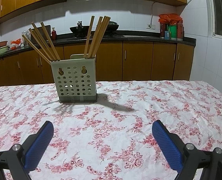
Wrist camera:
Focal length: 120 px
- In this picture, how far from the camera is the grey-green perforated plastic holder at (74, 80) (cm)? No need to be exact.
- 34 cm
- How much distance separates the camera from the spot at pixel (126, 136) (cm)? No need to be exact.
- 25 cm
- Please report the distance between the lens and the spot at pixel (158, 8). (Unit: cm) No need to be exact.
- 166 cm
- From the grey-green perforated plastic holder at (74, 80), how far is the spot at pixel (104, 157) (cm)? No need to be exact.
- 23 cm
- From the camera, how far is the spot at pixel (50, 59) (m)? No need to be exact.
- 0.30 m
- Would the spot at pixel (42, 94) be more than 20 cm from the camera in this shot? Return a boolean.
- true
